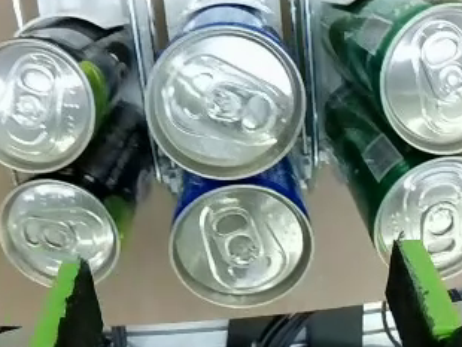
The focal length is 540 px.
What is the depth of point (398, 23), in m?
0.17
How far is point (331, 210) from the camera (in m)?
0.34
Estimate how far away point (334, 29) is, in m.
0.25
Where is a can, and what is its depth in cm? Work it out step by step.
Position in the image: (225, 100)
Edge pixels: (182, 32), (266, 168)
Apparent span = √((266 − 182)² + (168 − 32)²) = 160 px
Real span ≈ 5.1 cm
Distance from the camera = focal length × real span ÷ apparent span = 540 × 5.1 ÷ 160 = 17.2 cm
